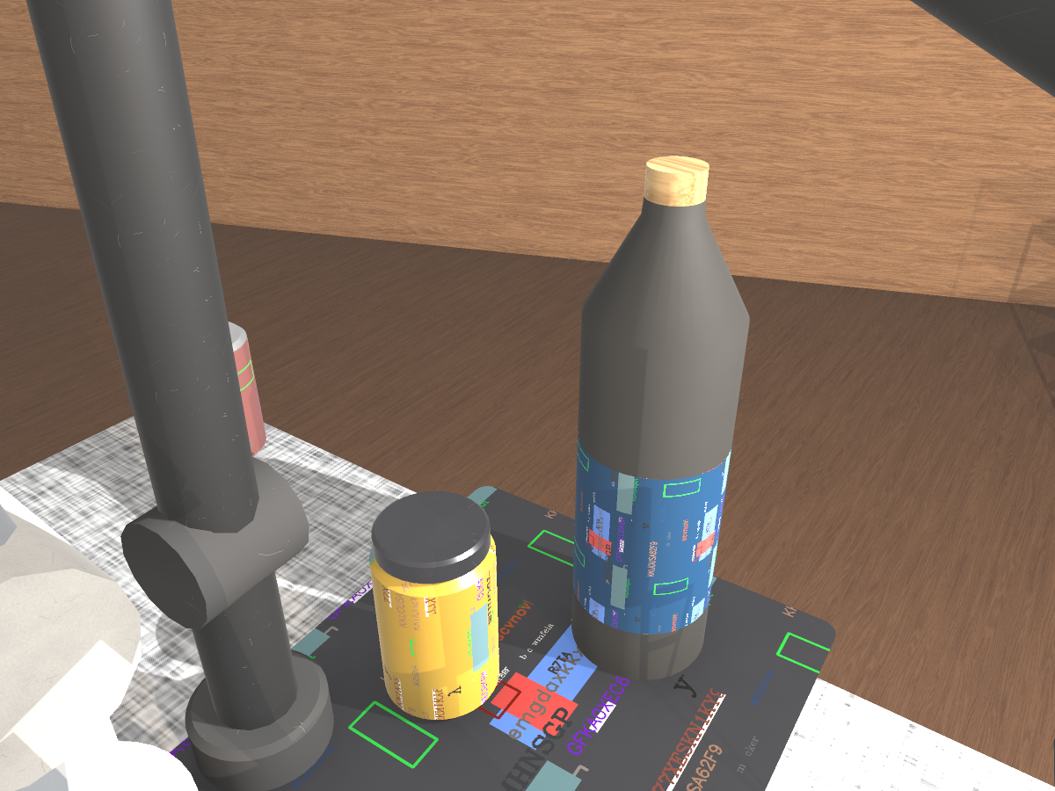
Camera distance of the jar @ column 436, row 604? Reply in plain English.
Its depth is about 45.4 cm.
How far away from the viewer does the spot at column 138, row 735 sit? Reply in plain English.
Estimated at 50.1 cm.
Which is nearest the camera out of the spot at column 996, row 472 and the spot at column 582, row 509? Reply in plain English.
The spot at column 582, row 509 is nearer the lens.
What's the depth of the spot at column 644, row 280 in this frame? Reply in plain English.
41.7 cm.
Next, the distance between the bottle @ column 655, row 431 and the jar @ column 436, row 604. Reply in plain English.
About 14.8 cm.
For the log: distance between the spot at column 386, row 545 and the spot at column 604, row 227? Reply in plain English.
Just about 247.3 cm.
